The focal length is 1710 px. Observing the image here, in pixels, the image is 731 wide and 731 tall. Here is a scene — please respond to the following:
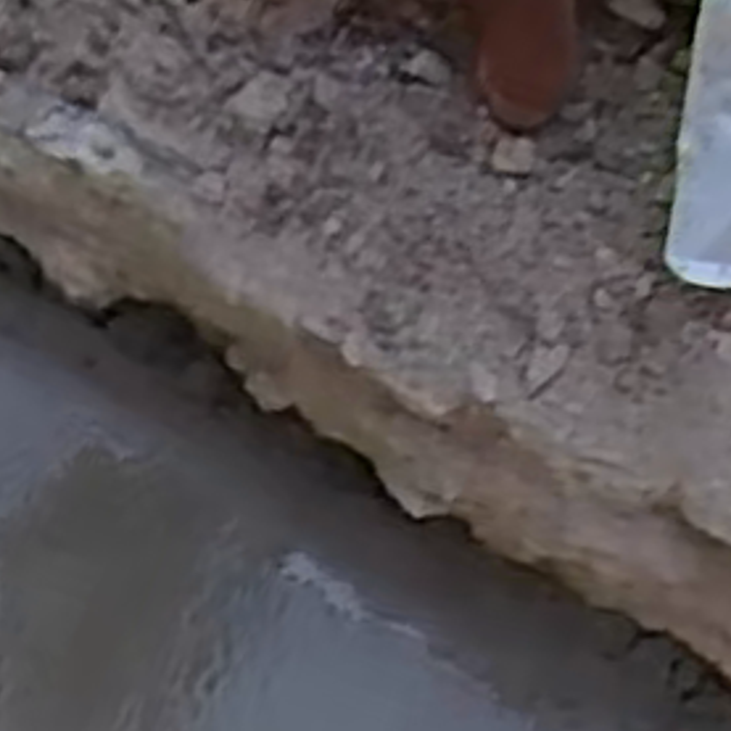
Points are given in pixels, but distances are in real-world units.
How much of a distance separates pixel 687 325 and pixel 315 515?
0.408 feet

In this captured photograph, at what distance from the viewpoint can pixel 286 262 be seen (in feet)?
1.484

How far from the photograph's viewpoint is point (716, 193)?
0.391 metres

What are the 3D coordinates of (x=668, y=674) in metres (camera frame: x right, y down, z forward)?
(0.081, 0.083, 0.456)

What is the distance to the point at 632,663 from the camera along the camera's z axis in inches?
18.03

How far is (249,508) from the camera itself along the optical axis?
0.480 meters

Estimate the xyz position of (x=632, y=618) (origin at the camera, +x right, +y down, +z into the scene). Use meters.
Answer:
(0.072, 0.068, 0.459)

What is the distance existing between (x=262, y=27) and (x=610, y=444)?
0.474 ft

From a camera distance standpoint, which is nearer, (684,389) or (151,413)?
(684,389)

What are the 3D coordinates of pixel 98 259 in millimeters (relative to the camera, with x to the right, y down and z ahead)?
(-76, -30, 495)

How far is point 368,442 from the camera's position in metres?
0.468

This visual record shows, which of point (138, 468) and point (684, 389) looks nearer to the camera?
point (684, 389)

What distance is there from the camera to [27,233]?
499 millimetres

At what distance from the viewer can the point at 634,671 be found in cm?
45.7

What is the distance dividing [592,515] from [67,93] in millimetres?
184

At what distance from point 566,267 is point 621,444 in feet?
0.154

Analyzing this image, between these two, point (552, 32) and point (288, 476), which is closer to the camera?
point (552, 32)

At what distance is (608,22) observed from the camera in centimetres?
44.4

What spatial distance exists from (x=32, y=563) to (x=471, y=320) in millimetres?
141

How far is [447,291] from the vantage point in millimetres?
436

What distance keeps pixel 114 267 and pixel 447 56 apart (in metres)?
0.116
